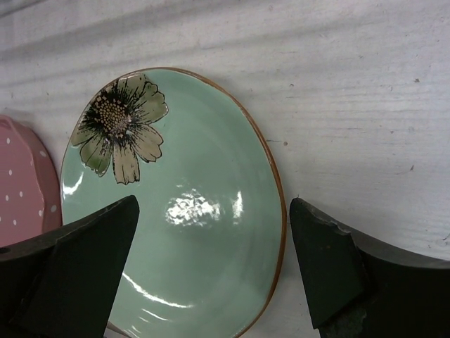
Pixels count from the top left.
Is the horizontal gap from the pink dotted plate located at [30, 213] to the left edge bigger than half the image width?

No.

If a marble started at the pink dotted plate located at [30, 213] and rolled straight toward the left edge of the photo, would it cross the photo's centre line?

No.

